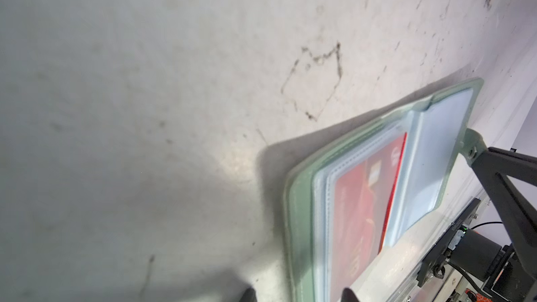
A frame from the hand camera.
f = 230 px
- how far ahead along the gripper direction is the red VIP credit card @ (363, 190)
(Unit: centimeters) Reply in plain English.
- Looking down the gripper's axis, the fingertips are behind the red VIP credit card @ (363, 190) by 3.0 cm.
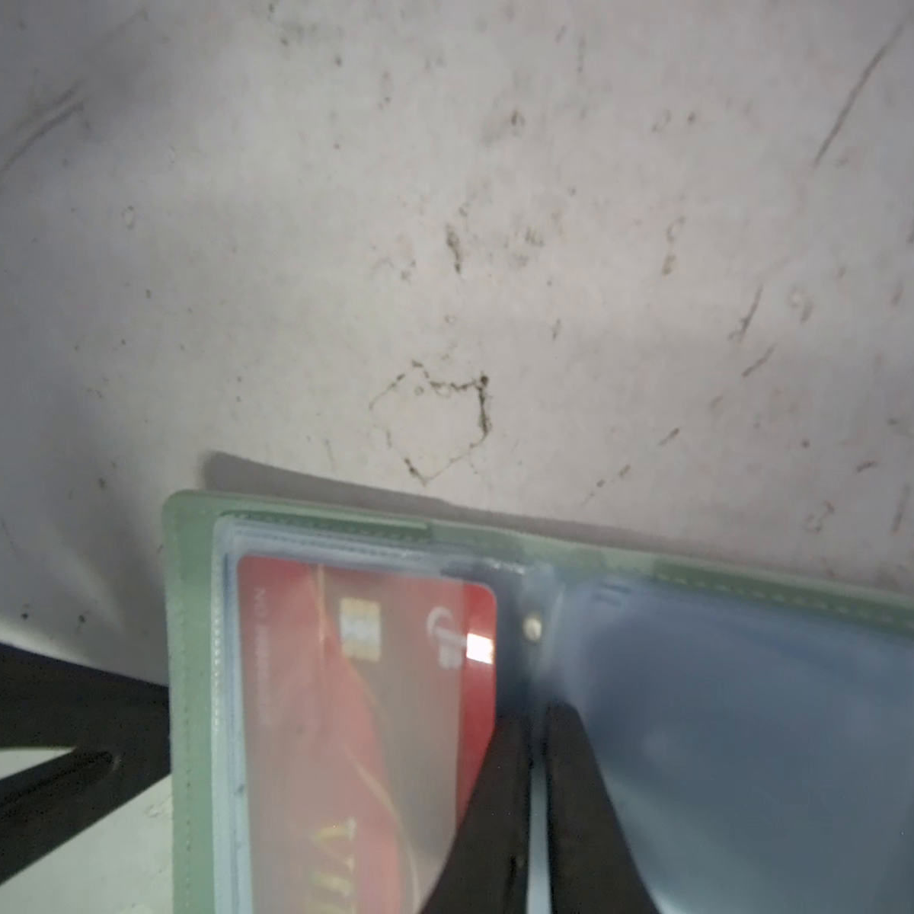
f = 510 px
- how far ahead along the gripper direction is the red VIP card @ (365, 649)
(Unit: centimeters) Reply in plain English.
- Looking down the gripper's axis, the fingertips are behind the red VIP card @ (365, 649) by 1.4 cm.
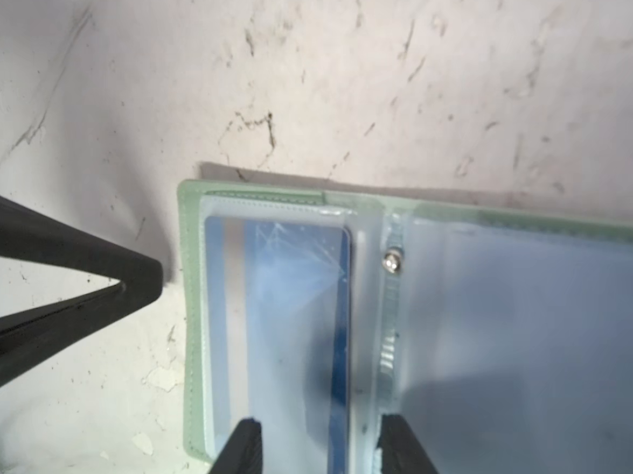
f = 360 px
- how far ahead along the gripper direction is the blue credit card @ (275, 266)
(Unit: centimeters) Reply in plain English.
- Looking down the gripper's axis, the fingertips are behind the blue credit card @ (275, 266) by 4.2 cm.
